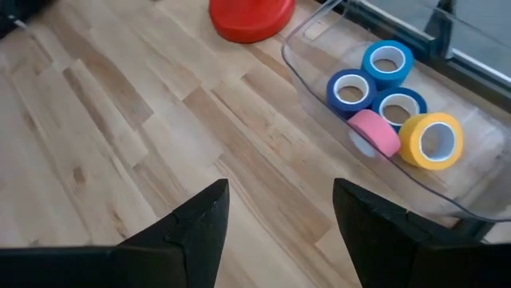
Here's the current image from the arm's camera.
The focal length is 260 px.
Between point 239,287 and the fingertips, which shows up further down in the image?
In the image, point 239,287 appears further down.
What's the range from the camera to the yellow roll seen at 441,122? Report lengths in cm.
26.9 cm from the camera.
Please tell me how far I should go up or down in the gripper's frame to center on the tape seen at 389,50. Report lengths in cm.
Move 5.2 cm up.
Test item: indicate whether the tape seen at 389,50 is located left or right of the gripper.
Right, I think.
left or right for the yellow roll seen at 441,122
Pretty sure it's right.
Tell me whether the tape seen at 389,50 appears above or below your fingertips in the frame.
The tape seen at 389,50 appears above the fingertips in the frame.
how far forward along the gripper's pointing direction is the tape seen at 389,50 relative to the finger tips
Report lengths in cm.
26.6 cm.
